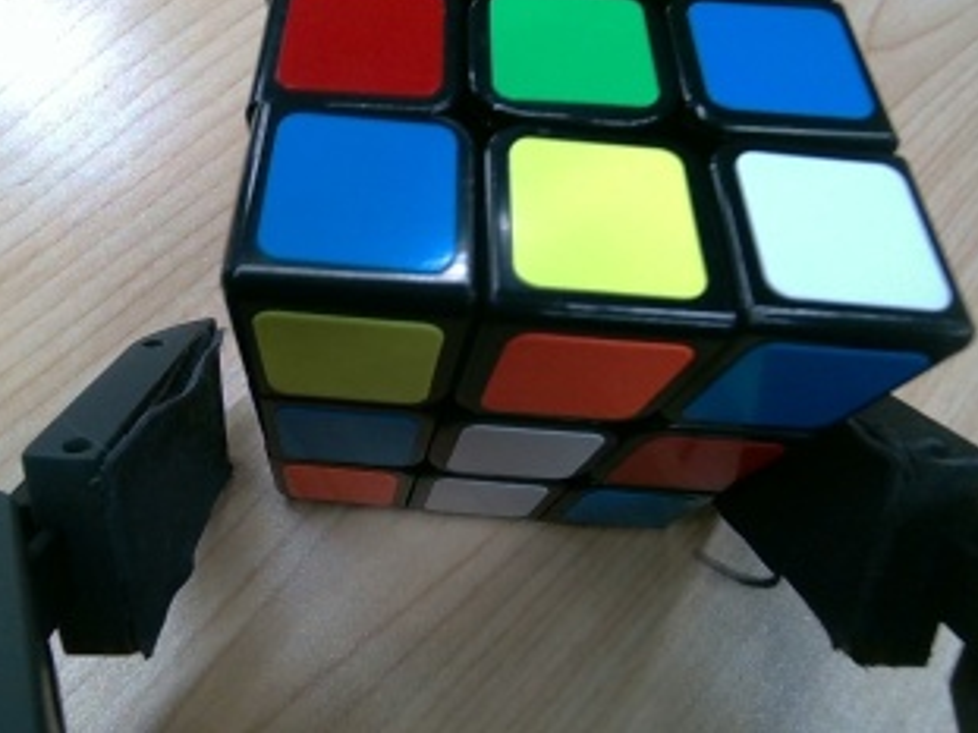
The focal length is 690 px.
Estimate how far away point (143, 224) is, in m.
0.12
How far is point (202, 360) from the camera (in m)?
0.08
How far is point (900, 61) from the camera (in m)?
0.14
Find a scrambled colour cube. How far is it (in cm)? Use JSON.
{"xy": [577, 246], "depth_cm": 5.1}
